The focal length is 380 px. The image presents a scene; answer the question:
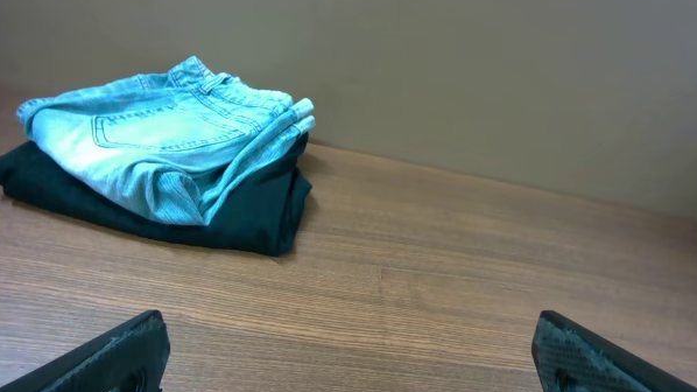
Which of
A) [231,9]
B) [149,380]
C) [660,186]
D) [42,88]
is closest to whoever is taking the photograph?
[149,380]

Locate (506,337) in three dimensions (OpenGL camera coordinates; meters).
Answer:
(0.144, -0.129, -0.340)

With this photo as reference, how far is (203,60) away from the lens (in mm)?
548

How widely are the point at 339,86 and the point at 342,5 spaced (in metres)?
0.11

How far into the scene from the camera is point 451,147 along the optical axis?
622mm

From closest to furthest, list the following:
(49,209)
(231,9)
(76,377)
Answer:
(76,377), (49,209), (231,9)

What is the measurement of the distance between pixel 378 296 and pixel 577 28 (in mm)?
478

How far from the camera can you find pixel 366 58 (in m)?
0.55

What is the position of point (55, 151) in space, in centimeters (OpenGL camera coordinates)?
(-27.7, 4.2, -35.8)

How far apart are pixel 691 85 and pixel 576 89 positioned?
0.18 meters

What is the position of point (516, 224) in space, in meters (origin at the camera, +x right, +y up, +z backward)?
(0.238, -0.040, -0.530)

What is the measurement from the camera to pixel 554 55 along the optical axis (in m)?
0.55

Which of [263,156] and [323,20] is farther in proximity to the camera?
[323,20]

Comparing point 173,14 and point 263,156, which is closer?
point 263,156

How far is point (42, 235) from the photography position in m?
0.33

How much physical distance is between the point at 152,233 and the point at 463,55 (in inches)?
18.31

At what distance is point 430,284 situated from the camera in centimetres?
38.1

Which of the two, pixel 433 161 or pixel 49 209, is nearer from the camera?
pixel 49 209

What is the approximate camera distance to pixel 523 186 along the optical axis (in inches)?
25.92

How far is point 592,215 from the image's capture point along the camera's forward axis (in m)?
0.62

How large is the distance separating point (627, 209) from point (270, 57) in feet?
2.19

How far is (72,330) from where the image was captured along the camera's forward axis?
259 millimetres

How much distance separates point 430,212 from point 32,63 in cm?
61.0
